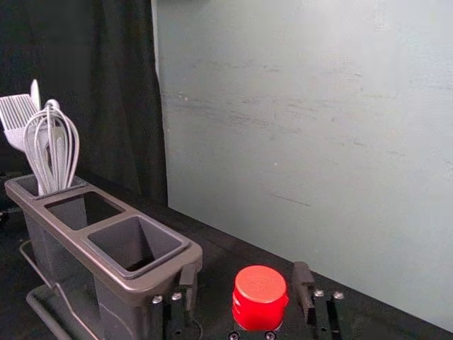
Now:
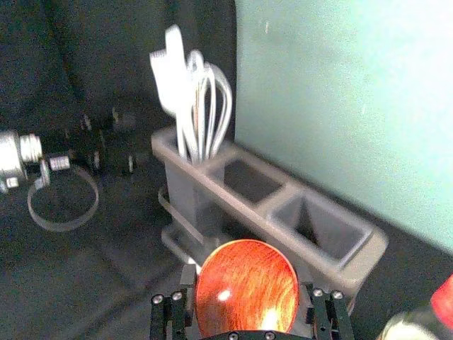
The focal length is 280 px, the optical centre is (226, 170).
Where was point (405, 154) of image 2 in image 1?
[316, 204]
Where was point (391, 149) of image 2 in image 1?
[303, 200]
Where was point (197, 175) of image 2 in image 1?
[33, 207]
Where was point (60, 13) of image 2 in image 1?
out of view
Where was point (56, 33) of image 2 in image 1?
out of view
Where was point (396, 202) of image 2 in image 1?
[318, 254]
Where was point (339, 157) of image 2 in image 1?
[262, 213]
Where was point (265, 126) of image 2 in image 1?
[194, 190]
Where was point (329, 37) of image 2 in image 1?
[236, 105]
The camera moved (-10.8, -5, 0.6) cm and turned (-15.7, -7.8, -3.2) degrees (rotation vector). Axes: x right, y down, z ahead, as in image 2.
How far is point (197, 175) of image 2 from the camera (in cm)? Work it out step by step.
Match in image 1: (33, 207)
Lens distortion: small
With the camera's turn undone = (33, 207) rotated by (15.7, 7.8, 3.2) degrees = (84, 121)
Disparity in x = 84 - 197 = -113 px
Pixels from centre = 84 - 226 = -142 px
Depth = (focal length * move right - pixels from centre * move ahead) / disparity = (280 * (-10.8) - (-142) * 0.6) / (-113) = (-3024 - (-85.2)) / (-113) = -2938.8 / (-113) = 26.0 cm
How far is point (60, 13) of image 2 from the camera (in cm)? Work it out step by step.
Match in image 1: out of view, so can't triangulate
Estimated depth ≈ 64.0 cm
